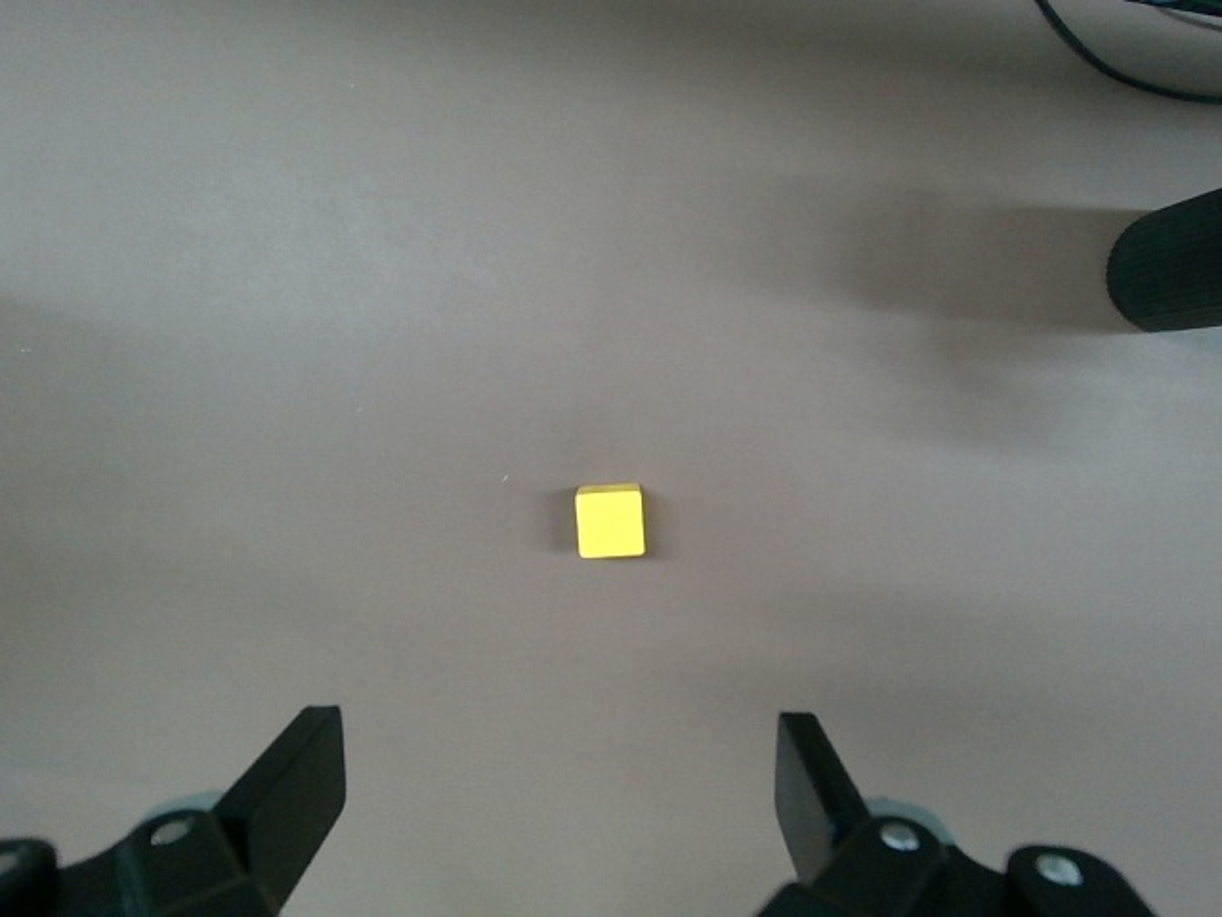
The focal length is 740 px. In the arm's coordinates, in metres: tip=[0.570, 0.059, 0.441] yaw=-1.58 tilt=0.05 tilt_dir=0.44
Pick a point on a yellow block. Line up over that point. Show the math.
Yellow block: pixel (608, 507)
Going straight down, the gripper lands at: (608, 504)
Gap right in the image ≈ 0.000 m
Gap up in the image ≈ -0.003 m
Image right, in the arm's axes = (cos(yaw), sin(yaw)) = (cos(-1.58), sin(-1.58)) = (-0.009, -1.000)
Image up, in the arm's axes = (-sin(yaw), cos(yaw)) = (1.000, -0.009)
Move = gap right × image right + gap up × image up = 0.000 × (-0.009, -1.000) + (-0.003) × (1.000, -0.009) = (-0.003, 0.000) m
Target = tip + move = (0.570, 0.059) + (-0.003, 0.000) = (0.567, 0.059) m
Length of the move = √((-0.003)² + 0.000²) = 0.003 m
Lined up before moving (within 0.02 m)? 0.003 < 0.02, so yes
